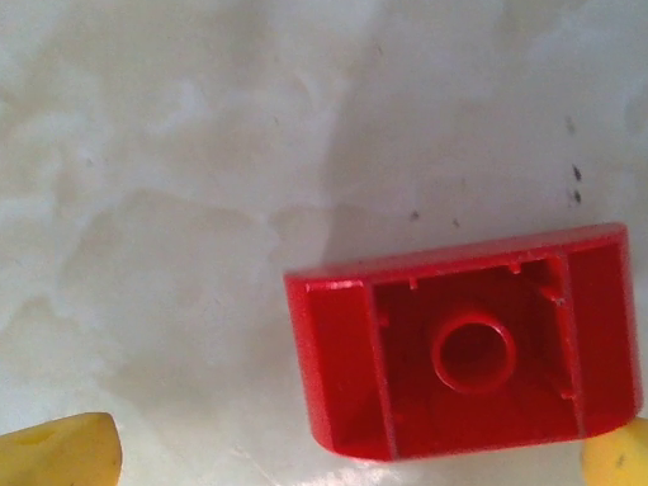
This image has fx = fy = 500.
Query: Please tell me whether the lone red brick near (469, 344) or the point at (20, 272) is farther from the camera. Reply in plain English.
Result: The point at (20, 272) is further.
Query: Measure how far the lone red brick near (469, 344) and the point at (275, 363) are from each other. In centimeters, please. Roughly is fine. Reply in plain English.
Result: 4 centimetres or so.
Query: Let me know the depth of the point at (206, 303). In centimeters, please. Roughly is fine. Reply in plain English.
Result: 11 centimetres, roughly.
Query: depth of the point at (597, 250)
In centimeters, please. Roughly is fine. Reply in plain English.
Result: It's 8 centimetres away.
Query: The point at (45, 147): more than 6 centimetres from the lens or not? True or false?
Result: true
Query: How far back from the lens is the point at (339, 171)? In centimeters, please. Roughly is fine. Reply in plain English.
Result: It's roughly 10 centimetres from the lens.
